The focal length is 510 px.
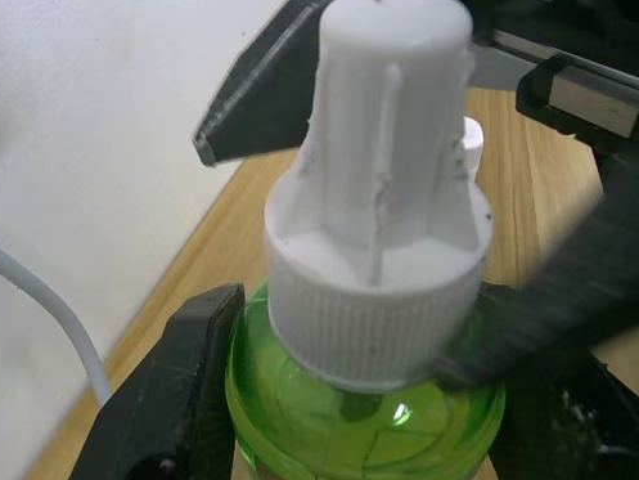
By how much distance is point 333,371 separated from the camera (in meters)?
0.060

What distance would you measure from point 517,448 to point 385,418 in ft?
0.073

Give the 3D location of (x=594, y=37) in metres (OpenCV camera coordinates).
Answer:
(0.053, -0.039, 0.100)

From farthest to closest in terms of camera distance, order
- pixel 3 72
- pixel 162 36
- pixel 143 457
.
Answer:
pixel 162 36 → pixel 3 72 → pixel 143 457

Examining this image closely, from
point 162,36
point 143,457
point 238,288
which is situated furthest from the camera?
point 162,36

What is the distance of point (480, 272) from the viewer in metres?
0.061

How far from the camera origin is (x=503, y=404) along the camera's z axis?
71 mm

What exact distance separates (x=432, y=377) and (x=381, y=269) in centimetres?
1.8

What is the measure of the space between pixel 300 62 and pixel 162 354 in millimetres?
46

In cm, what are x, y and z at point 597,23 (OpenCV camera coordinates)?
(5.4, -4.2, 9.9)

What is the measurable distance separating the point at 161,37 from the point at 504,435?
0.301 meters

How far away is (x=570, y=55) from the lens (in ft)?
0.335

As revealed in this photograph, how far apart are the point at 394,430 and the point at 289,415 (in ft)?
0.044

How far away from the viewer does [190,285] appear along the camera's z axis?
0.346m

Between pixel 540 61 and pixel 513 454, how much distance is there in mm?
81

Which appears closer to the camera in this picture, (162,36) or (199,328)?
(199,328)

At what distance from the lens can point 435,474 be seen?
0.210 ft

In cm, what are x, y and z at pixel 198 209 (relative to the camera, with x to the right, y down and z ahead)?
(-9.2, -2.4, 38.3)

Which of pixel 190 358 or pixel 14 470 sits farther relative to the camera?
pixel 14 470

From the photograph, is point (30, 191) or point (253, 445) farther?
point (30, 191)

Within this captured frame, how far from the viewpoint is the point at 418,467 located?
0.063 metres

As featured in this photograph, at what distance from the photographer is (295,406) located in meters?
0.065

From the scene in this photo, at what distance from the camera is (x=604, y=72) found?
0.327 feet
